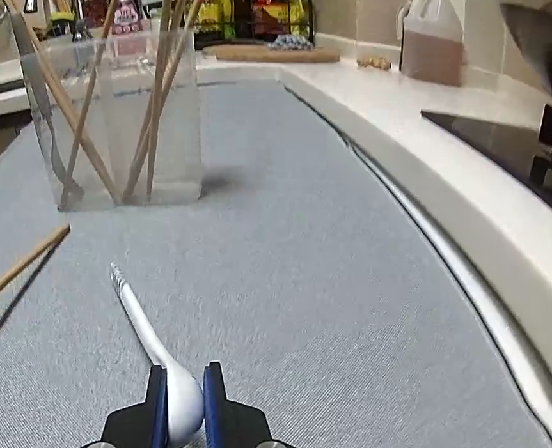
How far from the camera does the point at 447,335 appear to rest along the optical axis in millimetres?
221

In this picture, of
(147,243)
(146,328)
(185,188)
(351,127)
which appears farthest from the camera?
(351,127)

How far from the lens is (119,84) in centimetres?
29.0

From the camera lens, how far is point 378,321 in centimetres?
23.0

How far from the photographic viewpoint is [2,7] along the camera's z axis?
0.970 metres

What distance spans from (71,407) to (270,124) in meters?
0.461

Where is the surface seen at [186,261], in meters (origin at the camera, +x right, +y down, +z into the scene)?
(-0.063, 0.026, 0.270)

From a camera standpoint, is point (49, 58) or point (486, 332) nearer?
point (486, 332)

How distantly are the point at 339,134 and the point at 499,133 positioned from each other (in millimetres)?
220

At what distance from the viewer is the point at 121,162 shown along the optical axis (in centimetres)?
32.4

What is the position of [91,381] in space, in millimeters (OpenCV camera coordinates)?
(-94, 81, 174)

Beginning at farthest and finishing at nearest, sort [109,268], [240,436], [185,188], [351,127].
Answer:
1. [351,127]
2. [185,188]
3. [109,268]
4. [240,436]

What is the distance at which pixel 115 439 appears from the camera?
0.074 metres

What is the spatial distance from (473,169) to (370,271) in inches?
6.04

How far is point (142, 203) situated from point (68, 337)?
16.4cm

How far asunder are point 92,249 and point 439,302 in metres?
0.257

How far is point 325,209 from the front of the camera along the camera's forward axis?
1.123ft

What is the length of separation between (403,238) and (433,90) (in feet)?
1.733

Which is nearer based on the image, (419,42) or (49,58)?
(49,58)

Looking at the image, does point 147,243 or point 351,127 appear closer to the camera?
point 147,243

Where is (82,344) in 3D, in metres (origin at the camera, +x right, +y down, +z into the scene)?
(-0.108, 0.068, 0.195)

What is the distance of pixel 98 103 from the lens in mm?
295

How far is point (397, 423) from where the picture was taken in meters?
0.168
